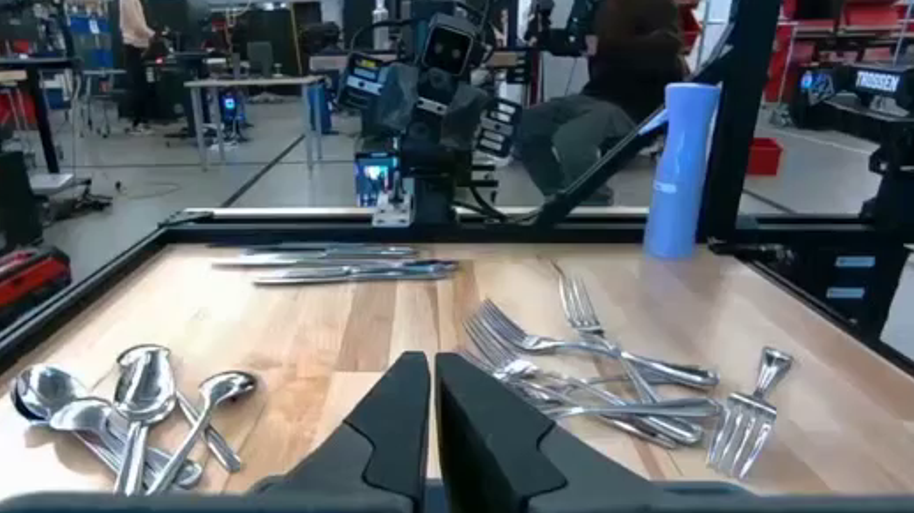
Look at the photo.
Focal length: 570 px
Work out how far the gripper fingertips are from the fork at (747, 420). (Unit: mm)
360 mm
to point at the spoon at (230, 385) how must the gripper move in left right and up down
(Unit: mm)
Left by 129 mm; down by 170 mm
how far do I still have to push forward to be even with the spoon at (230, 385)
(Unit: mm)
282 mm
